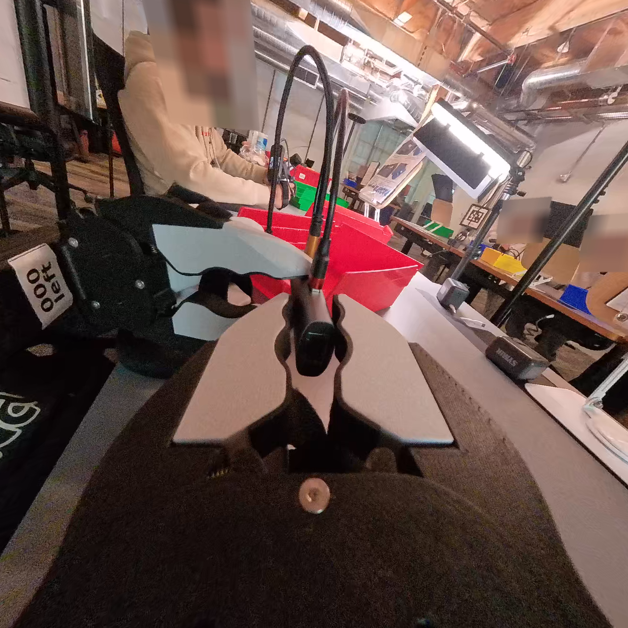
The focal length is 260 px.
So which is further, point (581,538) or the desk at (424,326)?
The desk at (424,326) is the farther one.
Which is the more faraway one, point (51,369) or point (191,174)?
Probably point (191,174).
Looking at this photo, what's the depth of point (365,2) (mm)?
Depth: 3761 millimeters.
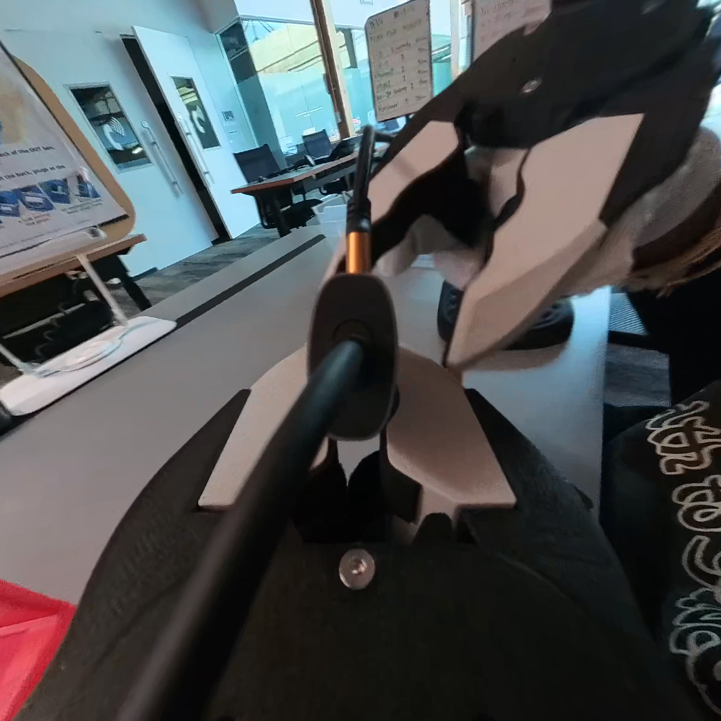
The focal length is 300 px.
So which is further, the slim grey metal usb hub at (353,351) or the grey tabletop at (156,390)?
The grey tabletop is the farther one.
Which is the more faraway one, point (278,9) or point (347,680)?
Probably point (278,9).
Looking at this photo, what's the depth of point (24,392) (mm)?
Depth: 430 millimeters.
